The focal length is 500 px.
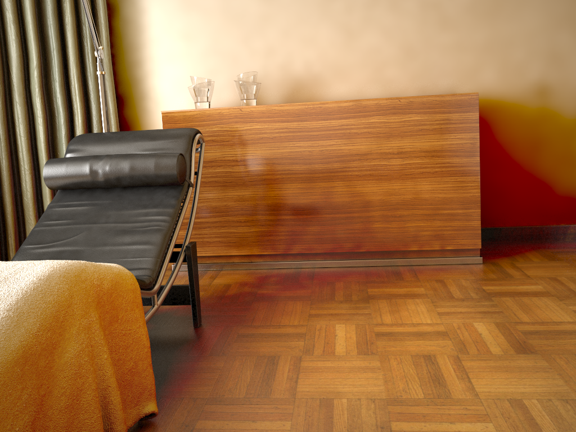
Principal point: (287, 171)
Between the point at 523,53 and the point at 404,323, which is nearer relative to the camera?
the point at 404,323

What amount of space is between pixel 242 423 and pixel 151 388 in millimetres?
271

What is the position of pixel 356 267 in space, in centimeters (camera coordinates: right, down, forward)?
(37, 52, 268)

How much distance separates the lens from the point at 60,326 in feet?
3.38

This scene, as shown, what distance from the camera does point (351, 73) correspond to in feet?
9.88

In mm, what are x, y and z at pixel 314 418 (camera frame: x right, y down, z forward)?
(71, 668, 1340)

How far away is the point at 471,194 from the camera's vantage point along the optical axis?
258cm

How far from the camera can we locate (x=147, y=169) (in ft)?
6.39

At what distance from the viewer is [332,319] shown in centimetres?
200

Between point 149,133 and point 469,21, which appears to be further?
point 469,21

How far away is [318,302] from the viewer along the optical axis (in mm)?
2192

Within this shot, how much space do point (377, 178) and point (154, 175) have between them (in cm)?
120

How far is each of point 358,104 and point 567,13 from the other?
1.39m

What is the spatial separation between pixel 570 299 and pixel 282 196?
4.63ft

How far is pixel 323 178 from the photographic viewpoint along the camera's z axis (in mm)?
2651

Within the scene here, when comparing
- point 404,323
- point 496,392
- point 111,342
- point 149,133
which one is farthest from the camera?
point 149,133

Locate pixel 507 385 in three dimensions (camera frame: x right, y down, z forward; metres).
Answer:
(0.64, 0.63, 1.45)

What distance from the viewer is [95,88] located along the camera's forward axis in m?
2.87

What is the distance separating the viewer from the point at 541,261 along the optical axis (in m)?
2.60

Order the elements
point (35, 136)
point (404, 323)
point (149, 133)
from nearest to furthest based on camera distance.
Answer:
point (404, 323) → point (149, 133) → point (35, 136)

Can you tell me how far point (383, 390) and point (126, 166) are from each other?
1.24 metres

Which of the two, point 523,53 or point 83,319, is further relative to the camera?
point 523,53

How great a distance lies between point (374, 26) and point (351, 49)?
188mm
